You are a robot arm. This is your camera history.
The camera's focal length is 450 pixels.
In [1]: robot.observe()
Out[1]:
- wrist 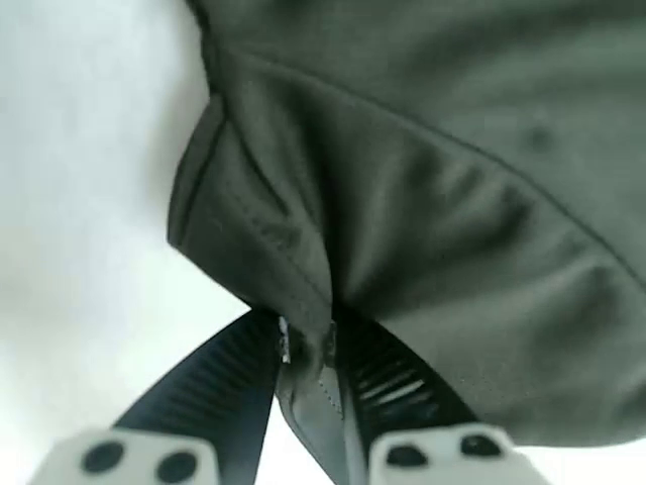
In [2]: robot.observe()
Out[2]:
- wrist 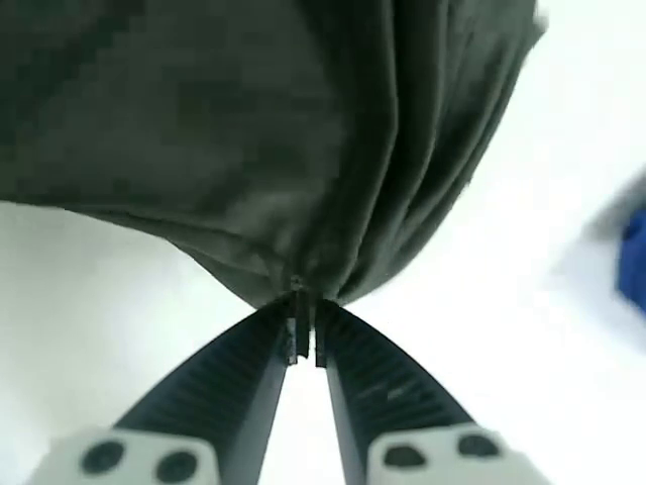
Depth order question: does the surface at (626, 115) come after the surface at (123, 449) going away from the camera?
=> Yes
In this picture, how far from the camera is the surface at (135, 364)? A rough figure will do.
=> ~22 cm
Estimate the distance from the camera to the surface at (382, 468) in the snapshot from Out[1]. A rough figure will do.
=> ~7 cm
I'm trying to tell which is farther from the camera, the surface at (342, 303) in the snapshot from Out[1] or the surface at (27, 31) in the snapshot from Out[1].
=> The surface at (342, 303) in the snapshot from Out[1]
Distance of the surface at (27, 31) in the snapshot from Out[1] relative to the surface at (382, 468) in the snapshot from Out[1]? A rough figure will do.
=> ~11 cm
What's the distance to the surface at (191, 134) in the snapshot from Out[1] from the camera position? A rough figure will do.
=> ~10 cm
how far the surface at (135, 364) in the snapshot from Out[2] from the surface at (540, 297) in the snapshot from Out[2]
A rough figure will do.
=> ~18 cm
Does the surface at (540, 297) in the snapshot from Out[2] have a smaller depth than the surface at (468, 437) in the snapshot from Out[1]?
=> No
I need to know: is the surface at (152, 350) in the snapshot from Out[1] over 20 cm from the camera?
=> No
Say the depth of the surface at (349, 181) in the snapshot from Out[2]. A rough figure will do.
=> ~17 cm
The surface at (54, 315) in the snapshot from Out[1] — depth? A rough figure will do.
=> ~13 cm
